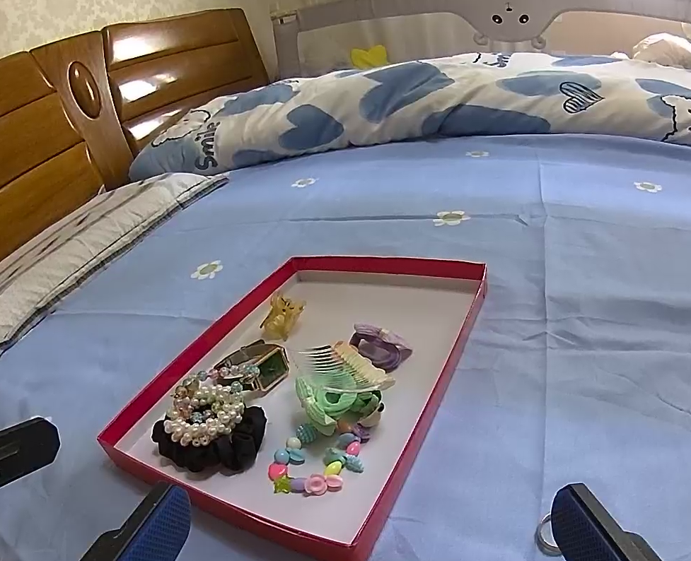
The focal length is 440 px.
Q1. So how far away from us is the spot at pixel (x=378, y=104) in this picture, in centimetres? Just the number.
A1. 93.3

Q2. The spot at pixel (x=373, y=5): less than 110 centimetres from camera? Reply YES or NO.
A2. NO.

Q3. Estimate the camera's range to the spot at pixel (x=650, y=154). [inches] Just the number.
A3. 26.9

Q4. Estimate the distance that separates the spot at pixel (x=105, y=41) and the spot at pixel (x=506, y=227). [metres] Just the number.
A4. 1.323

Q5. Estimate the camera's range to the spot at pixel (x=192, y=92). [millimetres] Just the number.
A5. 1398

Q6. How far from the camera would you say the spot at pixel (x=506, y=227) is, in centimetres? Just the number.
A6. 48.9

